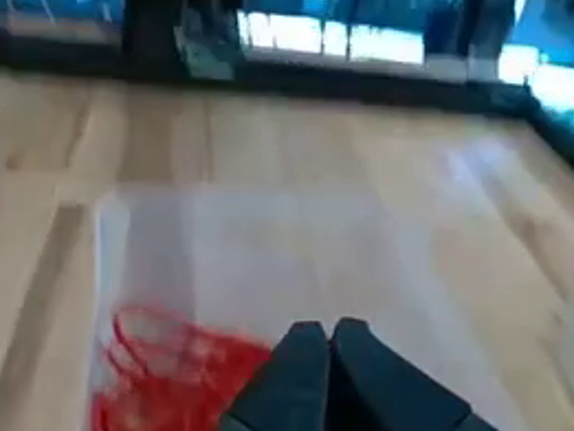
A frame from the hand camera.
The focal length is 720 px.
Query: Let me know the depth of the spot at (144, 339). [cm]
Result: Looks like 33.0 centimeters.
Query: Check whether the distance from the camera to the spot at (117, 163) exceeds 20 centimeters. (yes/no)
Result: Yes.
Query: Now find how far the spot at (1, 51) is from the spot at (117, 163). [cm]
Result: That's roughly 21.4 centimeters.
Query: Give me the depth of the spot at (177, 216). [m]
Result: Estimated at 0.456 meters.
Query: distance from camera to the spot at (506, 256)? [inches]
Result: It's roughly 18.8 inches from the lens.
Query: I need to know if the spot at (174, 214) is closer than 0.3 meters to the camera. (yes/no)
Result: No.
